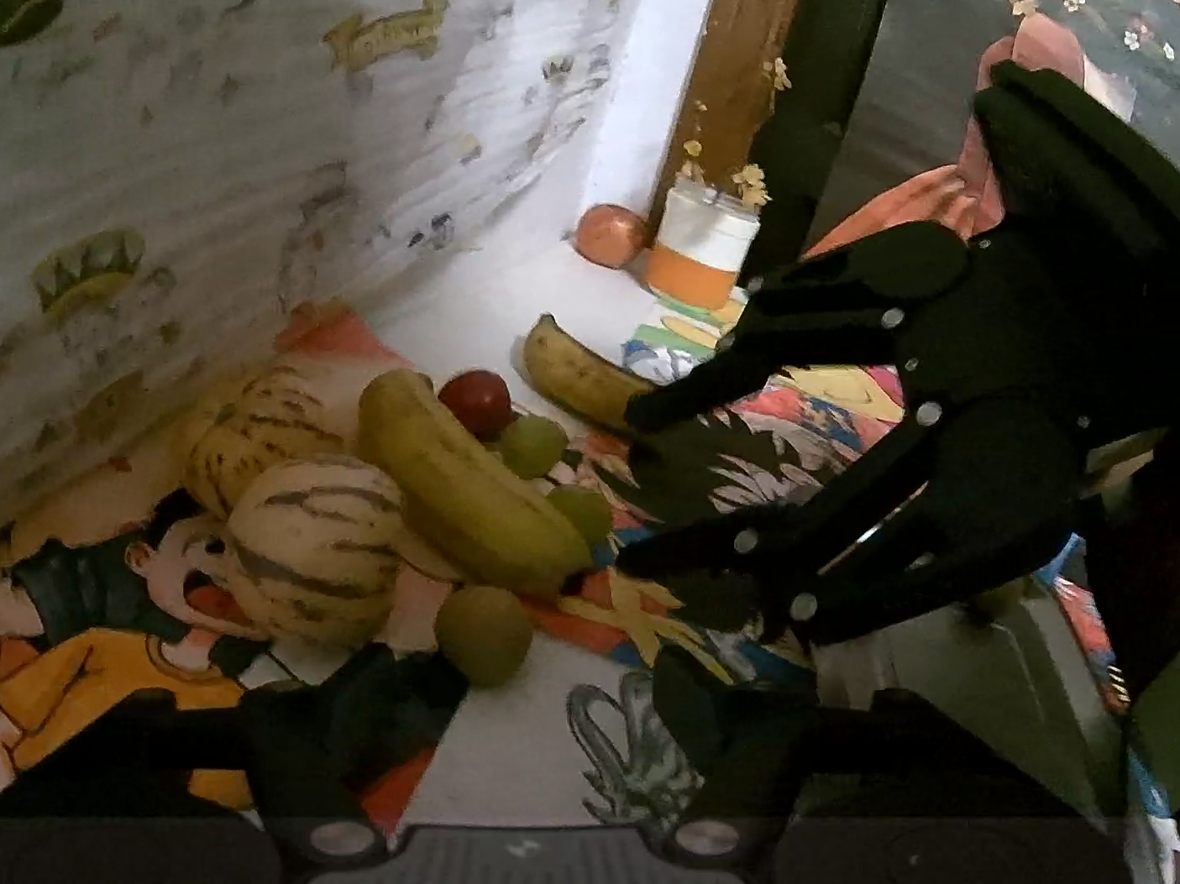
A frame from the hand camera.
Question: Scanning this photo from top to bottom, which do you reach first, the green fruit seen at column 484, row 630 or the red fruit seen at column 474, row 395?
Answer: the red fruit

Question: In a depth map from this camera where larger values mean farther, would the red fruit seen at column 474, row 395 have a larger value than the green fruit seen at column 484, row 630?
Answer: yes

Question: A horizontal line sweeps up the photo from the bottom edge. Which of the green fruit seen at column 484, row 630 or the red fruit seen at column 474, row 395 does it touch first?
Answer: the green fruit

